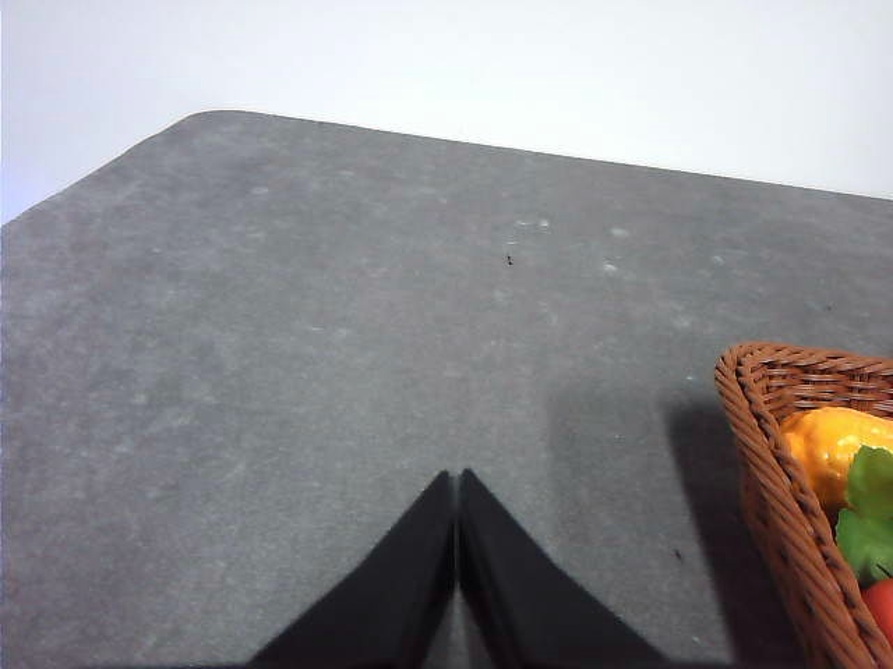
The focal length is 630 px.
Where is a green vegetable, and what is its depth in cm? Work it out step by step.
Position in the image: (863, 523)
Edges: (864, 446), (864, 586)
Span in pixels = 586 - 446 = 140 px
Actual span: about 4.8 cm
Depth = focal length * actual span / span in pixels = 630 * 4.8 / 140 = 21.6 cm
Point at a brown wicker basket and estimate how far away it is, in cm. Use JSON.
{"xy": [829, 619], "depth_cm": 17.8}
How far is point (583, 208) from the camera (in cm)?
60.6
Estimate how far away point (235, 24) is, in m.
0.681
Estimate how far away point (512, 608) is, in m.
0.078
